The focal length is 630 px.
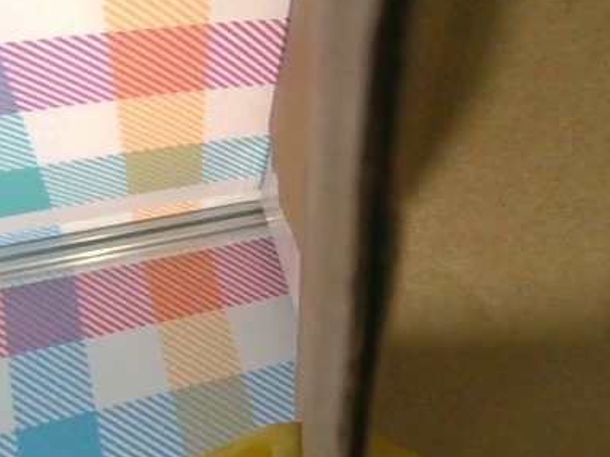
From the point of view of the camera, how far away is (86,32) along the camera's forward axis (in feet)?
1.685

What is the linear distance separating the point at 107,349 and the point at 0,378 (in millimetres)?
122

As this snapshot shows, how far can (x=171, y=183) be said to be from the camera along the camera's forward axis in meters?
0.752

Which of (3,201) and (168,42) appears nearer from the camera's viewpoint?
(168,42)

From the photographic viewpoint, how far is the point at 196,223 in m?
0.828

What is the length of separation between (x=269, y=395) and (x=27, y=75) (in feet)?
1.474

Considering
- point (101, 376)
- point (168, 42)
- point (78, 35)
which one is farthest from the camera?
point (101, 376)

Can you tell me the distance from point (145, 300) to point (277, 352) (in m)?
0.180

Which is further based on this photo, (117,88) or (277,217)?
(277,217)

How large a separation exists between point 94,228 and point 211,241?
150 millimetres

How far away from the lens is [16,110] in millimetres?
567

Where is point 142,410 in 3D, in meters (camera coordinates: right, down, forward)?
(-0.189, 0.211, 0.727)

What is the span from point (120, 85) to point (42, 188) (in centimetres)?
18.1

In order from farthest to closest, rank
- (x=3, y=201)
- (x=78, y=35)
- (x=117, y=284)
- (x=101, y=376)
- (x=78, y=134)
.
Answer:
(x=117, y=284)
(x=101, y=376)
(x=3, y=201)
(x=78, y=134)
(x=78, y=35)

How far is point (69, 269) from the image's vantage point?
0.789 meters

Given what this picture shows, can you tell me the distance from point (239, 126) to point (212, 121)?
1.32 inches

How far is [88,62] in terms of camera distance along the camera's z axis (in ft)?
1.787

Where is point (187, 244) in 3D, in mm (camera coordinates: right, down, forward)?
(-157, 21, 831)

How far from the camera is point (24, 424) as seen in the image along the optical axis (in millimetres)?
697

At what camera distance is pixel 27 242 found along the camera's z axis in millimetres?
767

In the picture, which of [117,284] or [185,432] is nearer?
[185,432]

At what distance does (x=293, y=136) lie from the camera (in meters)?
0.605

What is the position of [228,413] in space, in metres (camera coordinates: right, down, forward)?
(-0.091, 0.219, 0.743)
